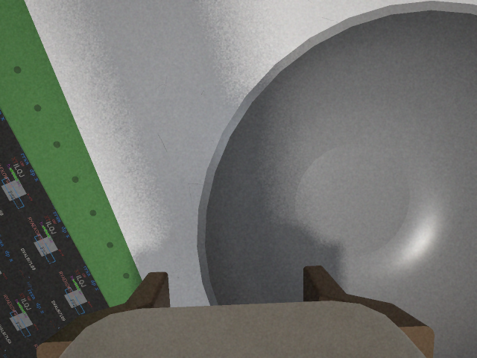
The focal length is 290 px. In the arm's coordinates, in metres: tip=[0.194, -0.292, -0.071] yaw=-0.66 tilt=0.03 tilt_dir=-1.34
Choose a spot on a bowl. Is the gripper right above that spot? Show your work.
Bowl: pixel (356, 172)
Spot straight below the gripper: (236, 285)
Offset right in the picture ~ 0.071 m
Offset up in the picture ~ 0.049 m
Picture right, in the arm's axes = (cos(yaw), sin(yaw)) = (cos(-0.66), sin(-0.66)) = (0.790, -0.613)
Picture up, in the arm's axes = (-sin(yaw), cos(yaw)) = (0.613, 0.790)
Move = offset right * picture right + offset up * picture up = 0.071 * (0.790, -0.613) + 0.049 * (0.613, 0.790) = (0.086, -0.005) m
Target = tip + move = (0.194, -0.292) + (0.086, -0.005) = (0.280, -0.297) m
Length of the move = sqrt(0.086**2 + (-0.005)**2) = 0.086 m
Lined up (within 0.02 m)? 0.086 >= 0.02, so no
